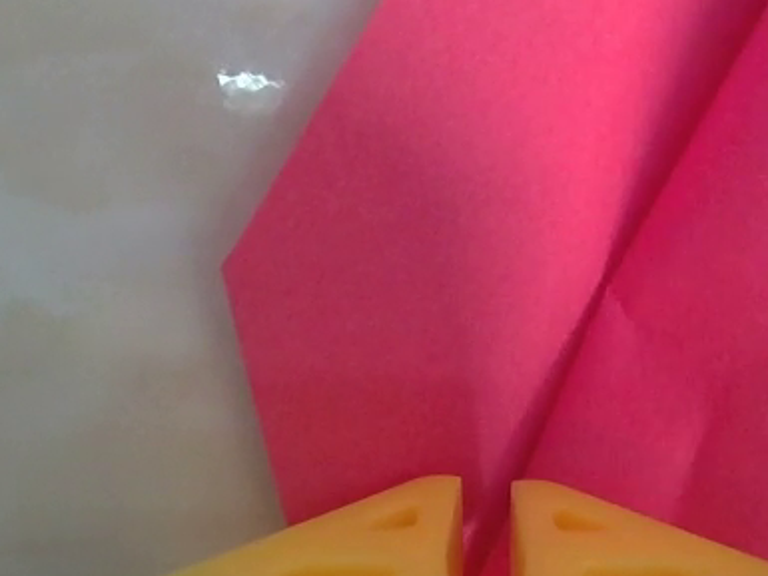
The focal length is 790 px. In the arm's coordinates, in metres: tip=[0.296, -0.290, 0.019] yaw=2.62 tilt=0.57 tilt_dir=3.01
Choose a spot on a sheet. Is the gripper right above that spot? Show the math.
Sheet: pixel (655, 184)
Spot straight below the gripper: (472, 500)
Error right in the image ≈ 0.027 m
Error up in the image ≈ 0.037 m
Image right, in the arm's axes = (cos(yaw), sin(yaw)) = (cos(2.62), sin(2.62)) = (-0.867, 0.498)
Image up, in the arm's axes = (-sin(yaw), cos(yaw)) = (-0.498, -0.867)
Move = error right · image right + error up · image up = 0.027 · (-0.867, 0.498) + 0.037 · (-0.498, -0.867) = (-0.042, -0.019) m
Target = tip + move = (0.296, -0.290) + (-0.042, -0.019) = (0.254, -0.309) m
Distance to move = √((-0.042)² + (-0.019)²) = 0.046 m
Lined up (within 0.02 m)? 0.046 ≥ 0.02, so no
